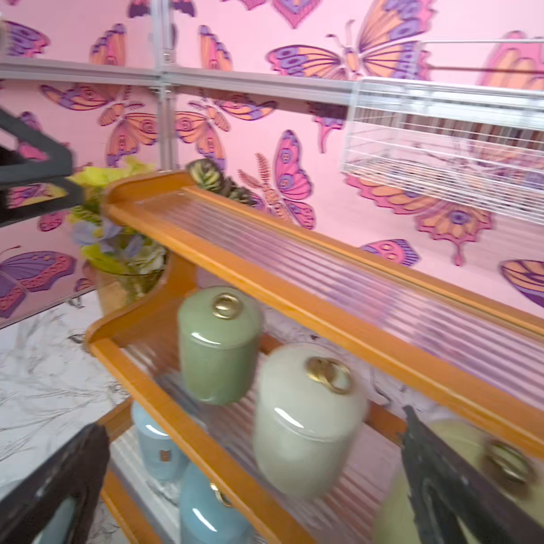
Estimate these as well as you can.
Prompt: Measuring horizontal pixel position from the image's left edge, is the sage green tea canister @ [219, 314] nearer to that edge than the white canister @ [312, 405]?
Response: Yes

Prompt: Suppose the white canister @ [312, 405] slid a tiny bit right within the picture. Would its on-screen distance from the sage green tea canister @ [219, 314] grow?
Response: Yes

